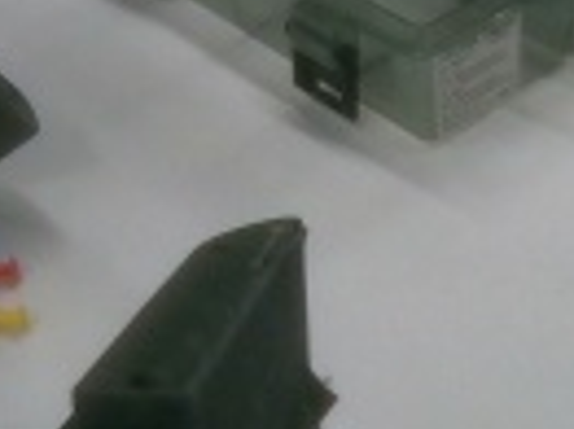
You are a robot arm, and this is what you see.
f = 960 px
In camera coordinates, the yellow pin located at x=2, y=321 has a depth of 25.9 cm.
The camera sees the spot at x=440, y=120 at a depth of 27.8 cm.
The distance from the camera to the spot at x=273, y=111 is 31.2 cm.
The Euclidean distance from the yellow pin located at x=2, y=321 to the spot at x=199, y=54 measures 12.3 cm.
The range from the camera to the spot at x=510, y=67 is 28.6 cm.
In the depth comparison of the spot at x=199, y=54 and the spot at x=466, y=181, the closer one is the spot at x=466, y=181.
